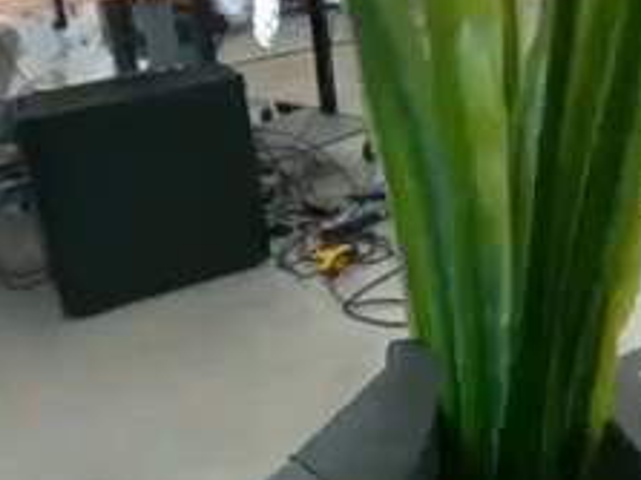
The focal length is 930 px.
[INFO] the spot at (274, 323) distance to camera (metres): 2.47
[INFO] depth of the spot at (136, 168) (metres): 2.57
[INFO] the spot at (21, 110) depth (metres): 2.51
[INFO] camera-to-spot at (165, 41) distance (metres): 2.97
[INFO] the spot at (294, 314) depth value (metres): 2.51
[INFO] the spot at (113, 274) depth from viewpoint (metres): 2.64
[INFO] true distance the spot at (136, 168) to the spot at (113, 274) (metres): 0.31
[INFO] dist the spot at (21, 110) to the spot at (294, 314) (metres): 0.89
